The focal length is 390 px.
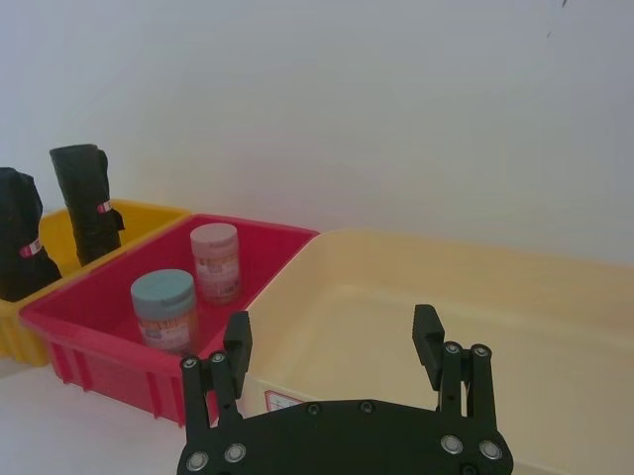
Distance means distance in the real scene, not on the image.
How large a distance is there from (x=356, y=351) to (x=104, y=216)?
0.32 m

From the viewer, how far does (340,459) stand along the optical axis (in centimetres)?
9.9

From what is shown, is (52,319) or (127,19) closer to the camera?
(52,319)

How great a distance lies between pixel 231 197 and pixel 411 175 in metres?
0.25

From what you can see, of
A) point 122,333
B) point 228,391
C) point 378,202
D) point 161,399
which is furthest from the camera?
point 378,202

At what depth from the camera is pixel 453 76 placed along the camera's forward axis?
15.47 inches

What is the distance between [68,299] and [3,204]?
0.09 meters

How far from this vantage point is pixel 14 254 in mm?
331

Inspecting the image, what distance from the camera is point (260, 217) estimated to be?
53.9cm

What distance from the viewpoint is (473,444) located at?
3.95 inches

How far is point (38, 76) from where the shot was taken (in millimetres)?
574

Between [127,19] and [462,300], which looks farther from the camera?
[127,19]

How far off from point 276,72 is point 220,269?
0.24 meters

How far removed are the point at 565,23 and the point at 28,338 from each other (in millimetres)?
536

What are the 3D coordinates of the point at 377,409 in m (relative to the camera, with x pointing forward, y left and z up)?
(0.112, -0.017, -0.050)

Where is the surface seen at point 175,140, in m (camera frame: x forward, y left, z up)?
(0.537, 0.198, 0.135)

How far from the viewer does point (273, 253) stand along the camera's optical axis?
0.46m

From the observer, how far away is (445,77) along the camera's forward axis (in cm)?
39.6

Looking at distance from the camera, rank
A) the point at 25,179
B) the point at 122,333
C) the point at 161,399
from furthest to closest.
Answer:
the point at 122,333, the point at 25,179, the point at 161,399

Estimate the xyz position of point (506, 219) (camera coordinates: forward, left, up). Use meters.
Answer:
(0.435, -0.211, 0.021)

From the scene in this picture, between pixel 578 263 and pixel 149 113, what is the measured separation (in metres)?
0.55

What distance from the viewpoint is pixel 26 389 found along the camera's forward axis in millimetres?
321

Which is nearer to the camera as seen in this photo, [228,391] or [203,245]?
[228,391]
